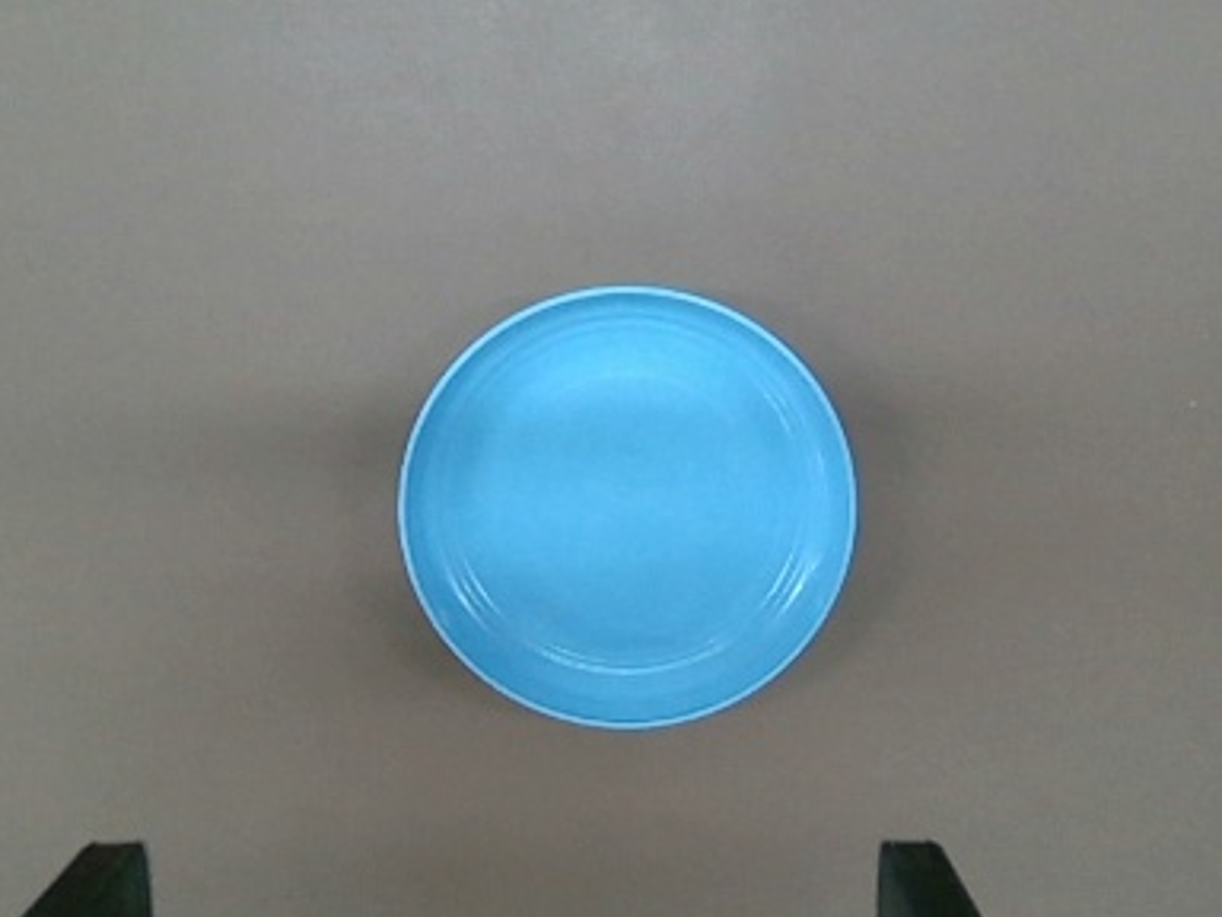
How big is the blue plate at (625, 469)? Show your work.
Physical span ≈ 19.6 cm
Edges: (402, 507), (854, 507)
Span in the image = 854 − 402 = 452 px
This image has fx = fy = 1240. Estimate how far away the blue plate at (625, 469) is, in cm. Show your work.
Depth = focal length × physical span / span in the image = 1240 × 19.6 / 452 = 53.8 cm
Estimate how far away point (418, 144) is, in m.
0.530
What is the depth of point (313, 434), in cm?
55.0
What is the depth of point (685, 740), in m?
0.575
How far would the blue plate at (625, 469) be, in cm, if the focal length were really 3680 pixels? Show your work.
Depth = focal length × physical span / span in the image = 3680 × 19.6 / 452 = 159.6 cm
